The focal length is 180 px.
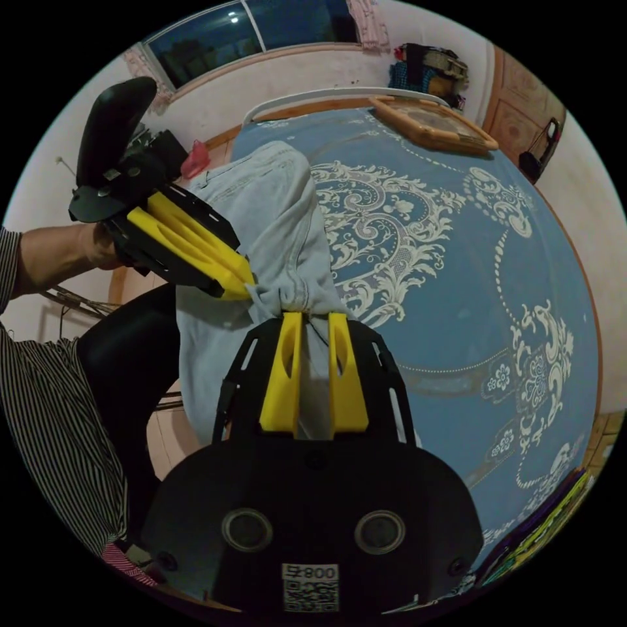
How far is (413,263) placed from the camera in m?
0.33

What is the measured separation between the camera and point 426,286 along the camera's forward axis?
31.2cm

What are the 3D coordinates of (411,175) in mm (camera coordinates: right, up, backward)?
(262, 405, -378)

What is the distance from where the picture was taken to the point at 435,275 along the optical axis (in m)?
0.31

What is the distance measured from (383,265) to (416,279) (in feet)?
0.23

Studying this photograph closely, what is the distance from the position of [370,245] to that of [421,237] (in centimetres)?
12.0

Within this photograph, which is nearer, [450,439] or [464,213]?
[450,439]

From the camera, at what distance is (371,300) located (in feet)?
1.05

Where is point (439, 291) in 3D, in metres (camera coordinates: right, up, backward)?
(0.233, 0.056, -0.306)

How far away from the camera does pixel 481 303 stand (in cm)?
28.4

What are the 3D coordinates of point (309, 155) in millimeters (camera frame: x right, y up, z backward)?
(-26, 527, -447)

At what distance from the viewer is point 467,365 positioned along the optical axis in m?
0.27

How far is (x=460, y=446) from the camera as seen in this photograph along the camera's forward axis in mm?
230

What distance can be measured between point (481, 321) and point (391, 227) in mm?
269

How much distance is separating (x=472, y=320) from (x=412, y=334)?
137 mm

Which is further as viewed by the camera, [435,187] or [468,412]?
[435,187]

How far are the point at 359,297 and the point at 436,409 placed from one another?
0.807 feet

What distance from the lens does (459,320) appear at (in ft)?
0.94

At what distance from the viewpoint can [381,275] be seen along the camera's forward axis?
32.9cm

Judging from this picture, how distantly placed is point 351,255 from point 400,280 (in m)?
0.11
